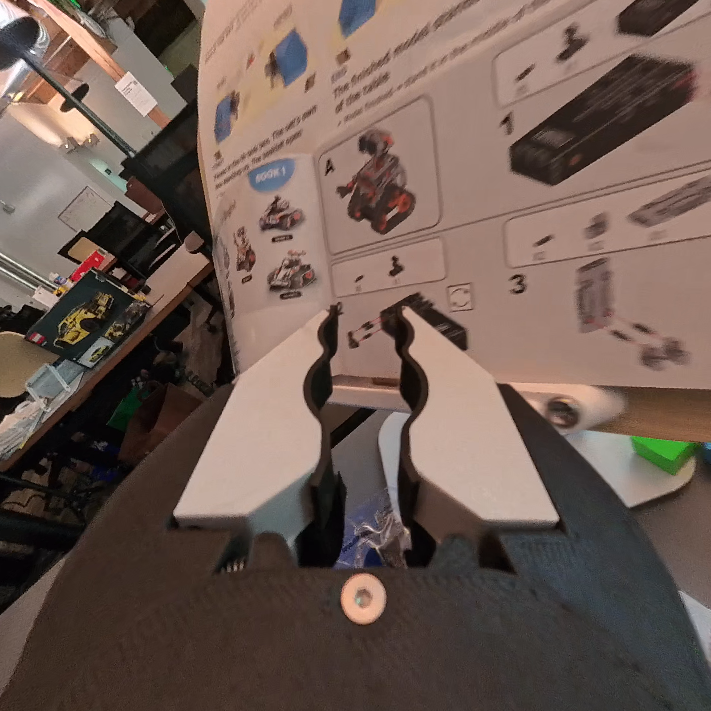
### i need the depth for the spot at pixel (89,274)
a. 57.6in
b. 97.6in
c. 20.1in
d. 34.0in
a

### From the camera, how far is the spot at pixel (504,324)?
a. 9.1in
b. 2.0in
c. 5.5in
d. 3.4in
c

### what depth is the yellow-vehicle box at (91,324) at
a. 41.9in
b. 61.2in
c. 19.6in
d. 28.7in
b

